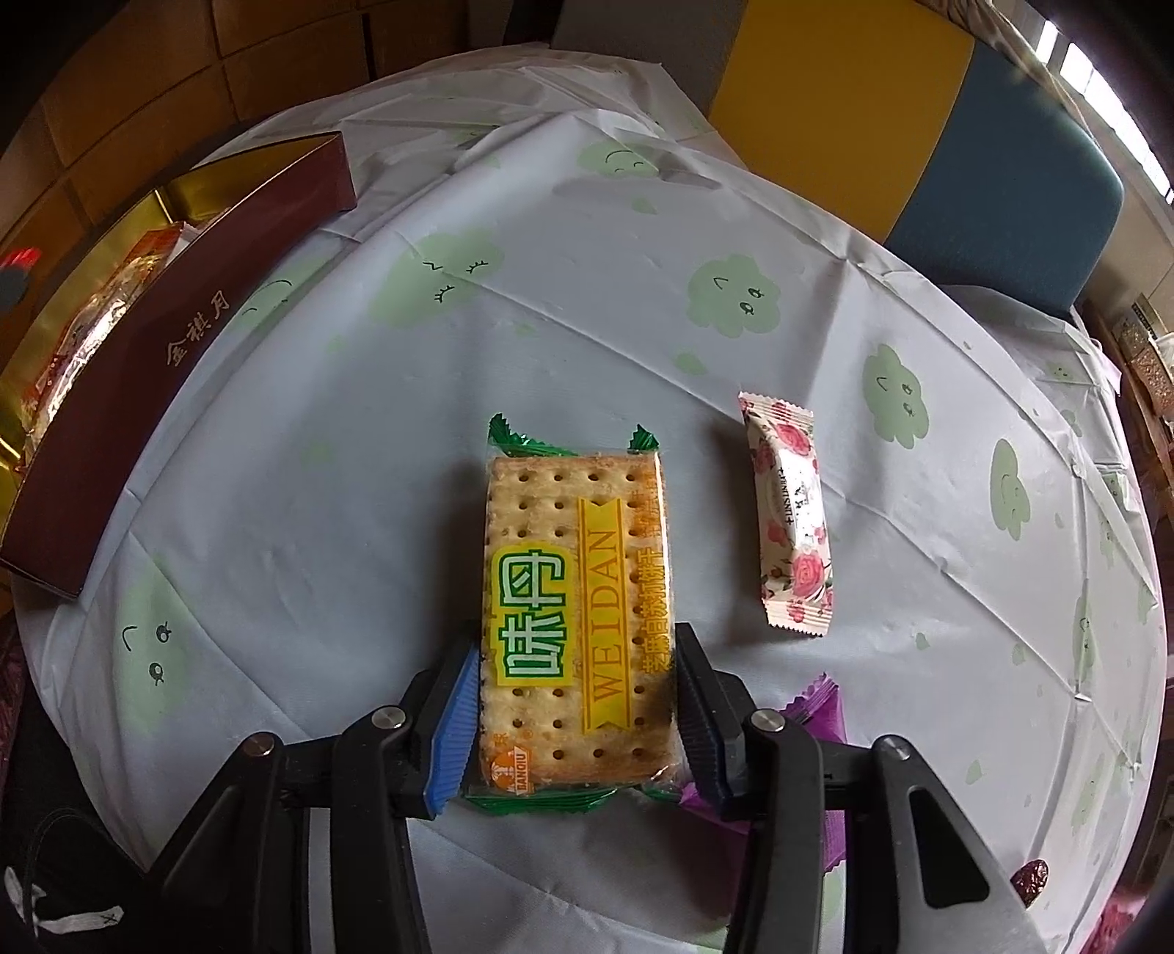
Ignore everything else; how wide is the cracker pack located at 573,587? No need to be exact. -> 5 centimetres
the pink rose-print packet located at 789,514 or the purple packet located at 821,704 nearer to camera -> The purple packet
